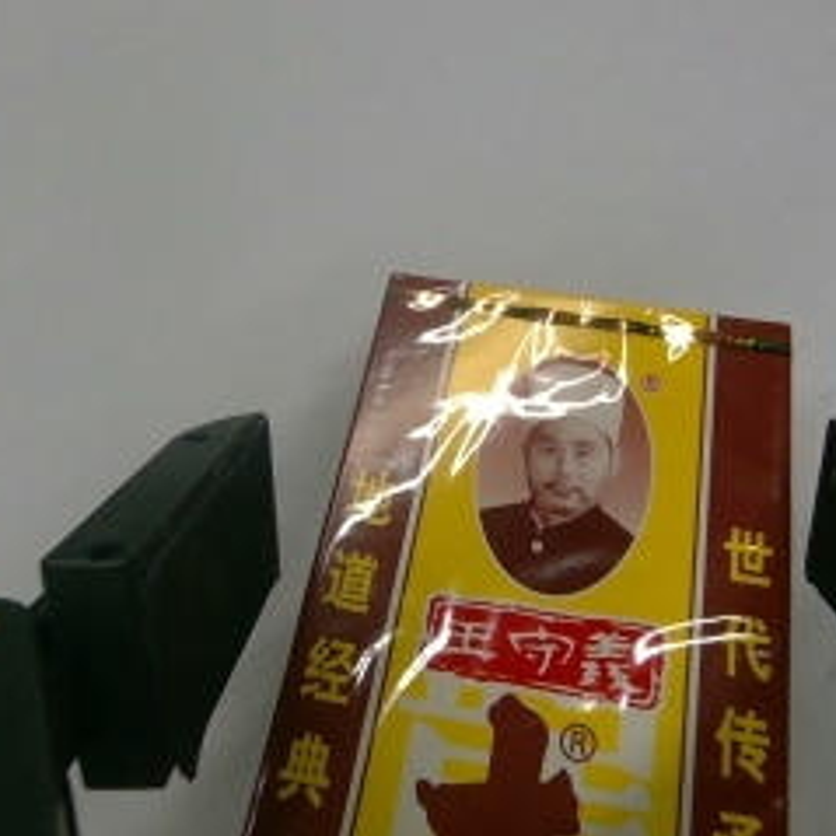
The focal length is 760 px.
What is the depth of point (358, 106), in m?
0.160
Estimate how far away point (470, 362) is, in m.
0.106
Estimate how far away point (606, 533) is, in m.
0.096
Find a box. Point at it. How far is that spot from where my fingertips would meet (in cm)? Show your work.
Where the fingertips would meet: pixel (533, 470), depth ~ 11.4 cm
Box: pixel (533, 694), depth ~ 8.8 cm
Ahead = object depth - fingertip depth = 8.8 - 11.4 = -2.6 cm
Right of the fingertips ~ -0.2 cm
Down from the fingertips ~ 2.4 cm
Distance = sqrt(ahead**2 + right**2 + down**2) = sqrt((-2.6)**2 + (-0.2)**2 + 2.4**2) = 3.5 cm
